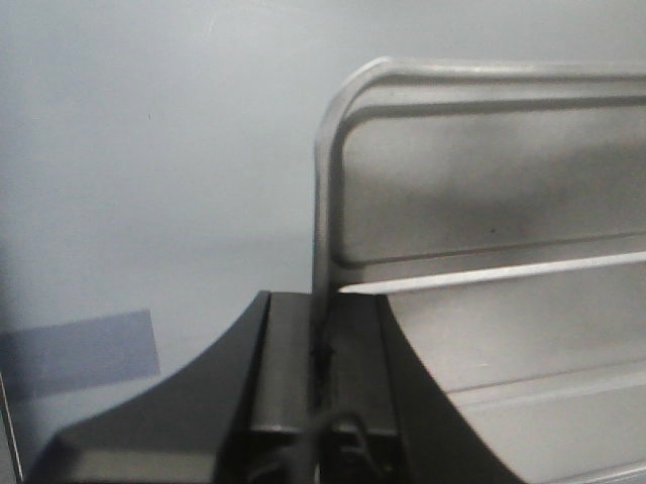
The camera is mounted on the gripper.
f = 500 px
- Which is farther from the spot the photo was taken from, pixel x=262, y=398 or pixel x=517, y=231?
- Pixel x=517, y=231 is deeper.
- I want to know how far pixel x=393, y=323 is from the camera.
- Maybe 0.106 metres.
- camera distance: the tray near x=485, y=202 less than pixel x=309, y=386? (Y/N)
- N
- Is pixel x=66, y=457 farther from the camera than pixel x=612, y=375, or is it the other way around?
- The farther one is pixel x=612, y=375.
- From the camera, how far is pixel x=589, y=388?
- Maybe 0.203 metres.
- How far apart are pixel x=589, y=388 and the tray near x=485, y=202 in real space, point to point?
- I get 0.104 metres.
